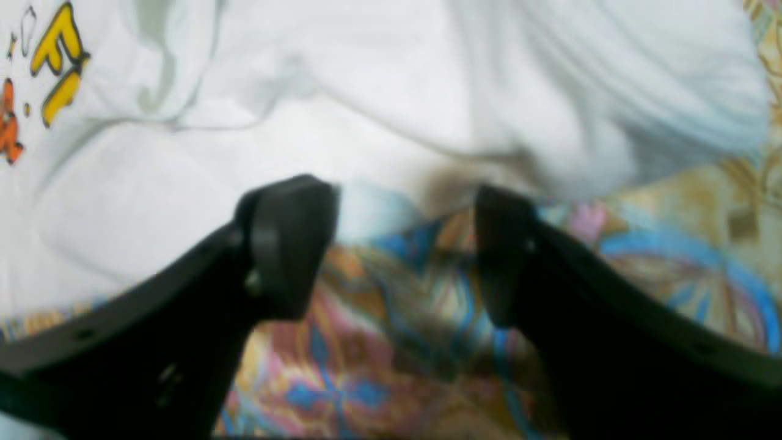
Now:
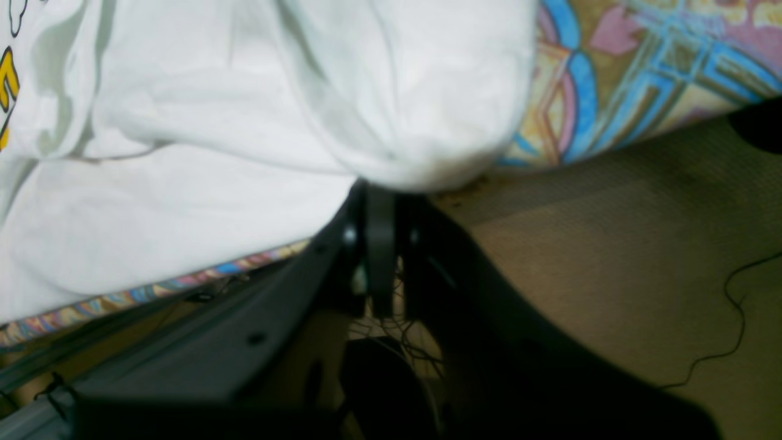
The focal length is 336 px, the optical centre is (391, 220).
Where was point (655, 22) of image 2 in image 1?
out of view
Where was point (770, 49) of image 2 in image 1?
out of view
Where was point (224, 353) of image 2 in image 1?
on the gripper
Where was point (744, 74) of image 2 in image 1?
out of view
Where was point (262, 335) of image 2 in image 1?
on the gripper
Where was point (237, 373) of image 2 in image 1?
on the gripper
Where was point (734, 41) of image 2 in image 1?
out of view
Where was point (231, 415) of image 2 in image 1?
on the gripper
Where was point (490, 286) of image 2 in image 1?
on the gripper
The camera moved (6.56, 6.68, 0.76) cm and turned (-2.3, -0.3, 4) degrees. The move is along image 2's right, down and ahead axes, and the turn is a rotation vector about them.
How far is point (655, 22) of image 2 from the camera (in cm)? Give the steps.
Same point in image 1: out of view, so can't triangulate
Depth by eye ~ 7.5 cm
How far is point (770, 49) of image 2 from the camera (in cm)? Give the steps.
Same point in image 1: out of view, so can't triangulate
Depth by eye ~ 6.9 cm
